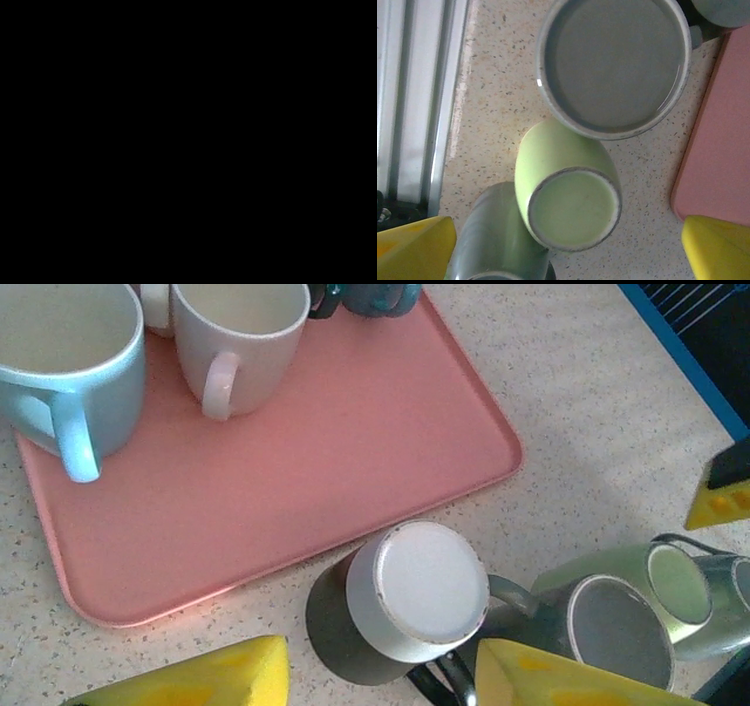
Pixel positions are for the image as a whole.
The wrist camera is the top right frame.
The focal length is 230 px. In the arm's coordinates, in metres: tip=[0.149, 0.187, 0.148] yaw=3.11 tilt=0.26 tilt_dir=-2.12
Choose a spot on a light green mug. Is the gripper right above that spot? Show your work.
Light green mug: pixel (566, 193)
Spot straight below the gripper: (558, 188)
Gap right in the picture ≈ 0.004 m
Gap up in the picture ≈ -0.003 m
Picture right, in the arm's axes = (cos(yaw), sin(yaw)) = (cos(3.11), sin(3.11)) = (-1.000, 0.032)
Picture up, in the arm's axes = (-sin(yaw), cos(yaw)) = (-0.032, -1.000)
Move = gap right × picture right + gap up × picture up = 0.004 × (-1.000, 0.032) + (-0.003) × (-0.032, -1.000) = (-0.004, 0.003) m
New position = tip + move = (0.149, 0.187) + (-0.004, 0.003) = (0.145, 0.190) m
Distance to move = √((-0.004)² + 0.003²) = 0.005 m
Lined up (within 0.02 m)? 0.005 < 0.02, so yes
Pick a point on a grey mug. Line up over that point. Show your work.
Grey mug: pixel (613, 66)
Spot straight below the gripper: (558, 188)
Gap right in the picture ≈ 0.026 m
Gap up in the picture ≈ 0.065 m
Picture right, in the arm's axes = (cos(yaw), sin(yaw)) = (cos(3.11), sin(3.11)) = (-1.000, 0.032)
Picture up, in the arm's axes = (-sin(yaw), cos(yaw)) = (-0.032, -1.000)
Move = gap right × picture right + gap up × picture up = 0.026 × (-1.000, 0.032) + 0.065 × (-0.032, -1.000) = (-0.028, -0.064) m
New position = tip + move = (0.149, 0.187) + (-0.028, -0.064) = (0.121, 0.123) m
Distance to move = √((-0.028)² + (-0.064)²) = 0.070 m
Lined up before the move (within 0.02 m)? 0.070 ≥ 0.02, so no
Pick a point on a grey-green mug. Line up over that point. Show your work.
Grey-green mug: pixel (496, 241)
Spot straight below the gripper: (558, 188)
Gap right in the picture ≈ -0.042 m
Gap up in the picture ≈ -0.046 m
Picture right, in the arm's axes = (cos(yaw), sin(yaw)) = (cos(3.11), sin(3.11)) = (-1.000, 0.032)
Picture up, in the arm's axes = (-sin(yaw), cos(yaw)) = (-0.032, -1.000)
Move = gap right × picture right + gap up × picture up = -0.042 × (-1.000, 0.032) + (-0.046) × (-0.032, -1.000) = (0.043, 0.045) m
New position = tip + move = (0.149, 0.187) + (0.043, 0.045) = (0.192, 0.232) m
Distance to move = √(0.043² + 0.045²) = 0.062 m
Lined up before the move (within 0.02 m)? 0.062 ≥ 0.02, so no
